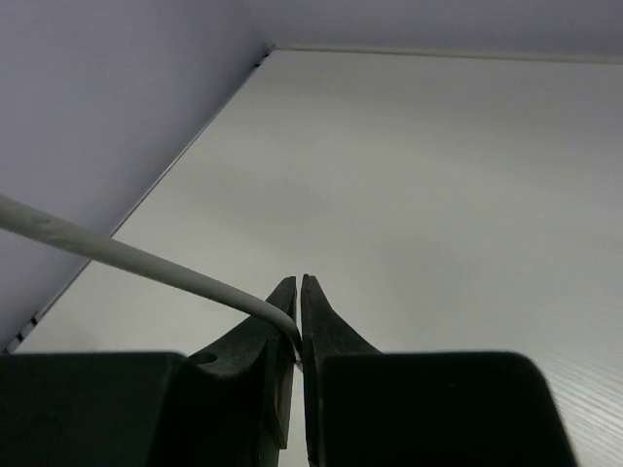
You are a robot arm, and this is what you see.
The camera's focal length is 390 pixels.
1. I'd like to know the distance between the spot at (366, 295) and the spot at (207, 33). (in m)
0.597m.
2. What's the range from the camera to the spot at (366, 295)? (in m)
0.376m.
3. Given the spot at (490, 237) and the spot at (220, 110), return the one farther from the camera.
The spot at (220, 110).
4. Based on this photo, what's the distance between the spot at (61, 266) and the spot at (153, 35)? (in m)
0.420m.
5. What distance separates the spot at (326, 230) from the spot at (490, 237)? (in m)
0.172m.
